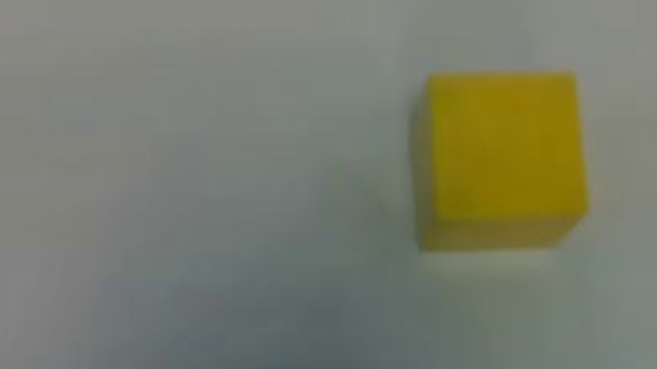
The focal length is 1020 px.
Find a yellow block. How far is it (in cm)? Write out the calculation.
Location: (498, 156)
Endpoints: (495, 71), (502, 249)
Size in the image = √((502 − 495)² + (249 − 71)²) = 178 px
Real size ≈ 4.7 cm
Distance = focal length × real size ÷ size in the image = 1020 × 4.7 ÷ 178 = 26.9 cm
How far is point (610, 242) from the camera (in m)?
0.288
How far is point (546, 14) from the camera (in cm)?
29.4
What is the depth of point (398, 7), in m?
0.289
